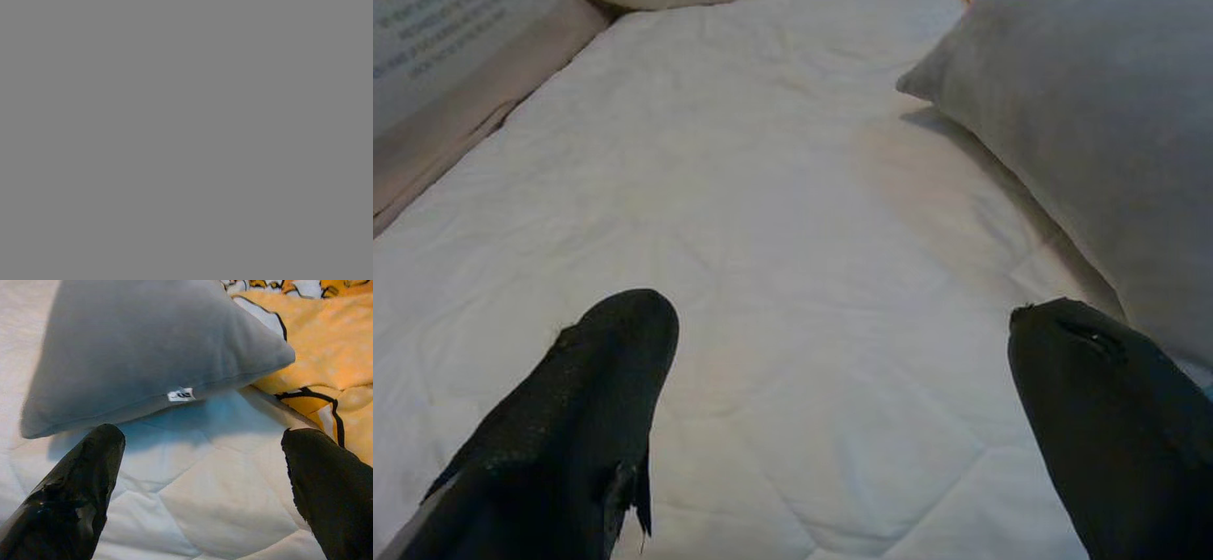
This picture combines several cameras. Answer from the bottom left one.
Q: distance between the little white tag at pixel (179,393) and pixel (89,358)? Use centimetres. About 8.5 cm.
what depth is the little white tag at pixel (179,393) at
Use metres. About 0.222 m.
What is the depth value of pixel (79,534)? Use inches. About 2.5 in.
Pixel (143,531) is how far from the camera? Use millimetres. About 258 mm.
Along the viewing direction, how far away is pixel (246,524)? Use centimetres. About 25.1 cm.
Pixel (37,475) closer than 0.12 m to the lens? No.
